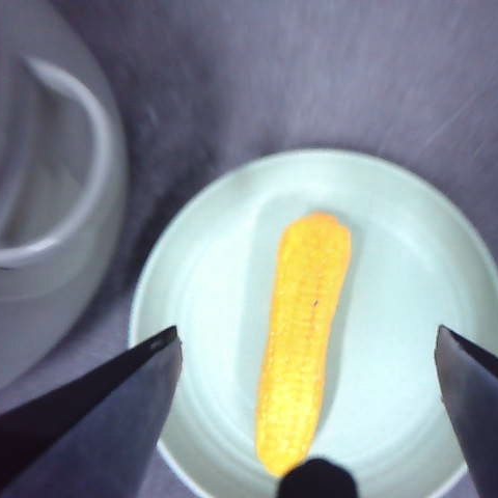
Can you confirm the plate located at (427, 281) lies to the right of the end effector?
Yes.
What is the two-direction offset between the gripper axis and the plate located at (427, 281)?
Right: 7.0 centimetres; down: 4.6 centimetres.
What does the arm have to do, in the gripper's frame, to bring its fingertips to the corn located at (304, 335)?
Left: 0.3 centimetres; down: 5.5 centimetres; forward: 9.0 centimetres.
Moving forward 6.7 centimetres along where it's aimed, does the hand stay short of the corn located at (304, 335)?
Yes.
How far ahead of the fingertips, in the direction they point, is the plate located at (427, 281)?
13.5 centimetres.
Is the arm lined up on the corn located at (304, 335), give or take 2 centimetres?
No.
